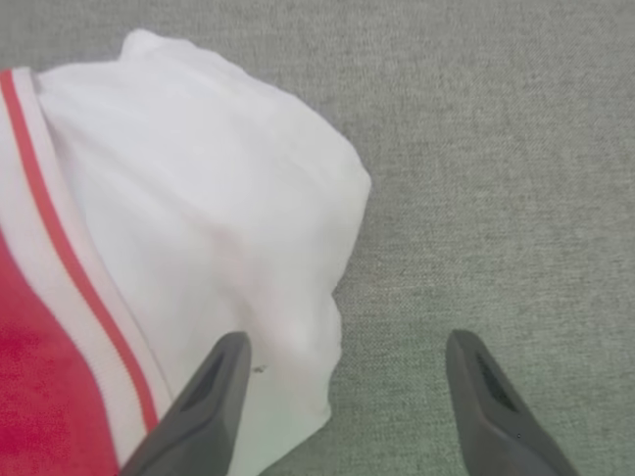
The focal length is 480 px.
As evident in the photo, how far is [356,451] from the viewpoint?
13.4 centimetres

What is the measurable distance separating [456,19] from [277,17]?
68 millimetres

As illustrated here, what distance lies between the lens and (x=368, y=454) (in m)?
0.133

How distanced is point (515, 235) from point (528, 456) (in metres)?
0.091

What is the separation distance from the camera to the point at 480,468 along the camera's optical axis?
85 millimetres

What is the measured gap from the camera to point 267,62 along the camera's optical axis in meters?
0.177

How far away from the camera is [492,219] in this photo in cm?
15.6

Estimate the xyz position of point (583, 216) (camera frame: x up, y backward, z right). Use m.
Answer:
(0.007, -0.156, 0.087)

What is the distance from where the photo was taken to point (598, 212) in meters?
0.157

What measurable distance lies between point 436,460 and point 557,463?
6.5 centimetres

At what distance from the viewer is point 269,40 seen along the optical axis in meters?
0.181

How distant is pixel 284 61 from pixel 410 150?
5.6cm

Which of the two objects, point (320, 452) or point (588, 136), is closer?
point (320, 452)

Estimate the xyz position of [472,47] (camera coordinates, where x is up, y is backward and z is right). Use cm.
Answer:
(7.1, -18.2, 5.8)

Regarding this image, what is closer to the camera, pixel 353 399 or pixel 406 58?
pixel 353 399

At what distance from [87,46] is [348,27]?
9.4cm

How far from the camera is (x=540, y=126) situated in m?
0.169

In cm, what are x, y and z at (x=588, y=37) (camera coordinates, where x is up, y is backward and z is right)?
(7.7, -18.5, 10.4)

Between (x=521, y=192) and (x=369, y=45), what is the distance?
7.7cm

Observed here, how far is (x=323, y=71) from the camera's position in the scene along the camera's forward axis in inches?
6.96

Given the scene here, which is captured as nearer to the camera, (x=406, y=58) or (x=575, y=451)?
(x=575, y=451)
